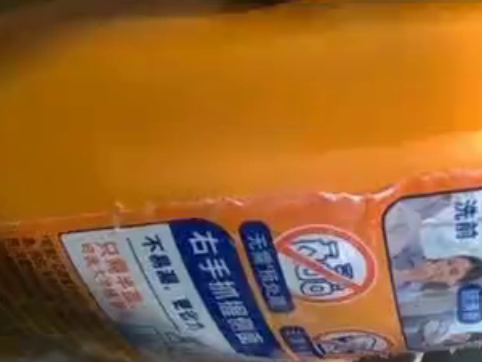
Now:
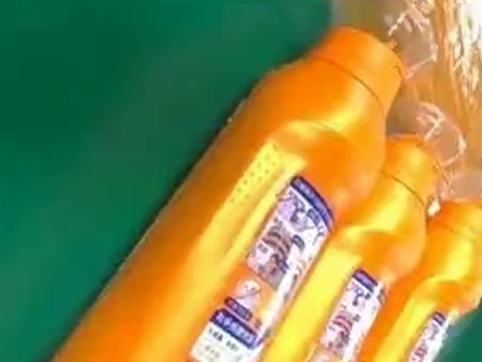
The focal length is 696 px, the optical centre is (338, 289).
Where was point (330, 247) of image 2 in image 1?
out of view
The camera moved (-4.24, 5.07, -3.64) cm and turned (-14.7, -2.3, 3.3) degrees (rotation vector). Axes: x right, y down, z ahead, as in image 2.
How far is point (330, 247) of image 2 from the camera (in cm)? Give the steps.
Match in image 1: out of view, so can't triangulate
Depth by eye ≈ 37.4 cm
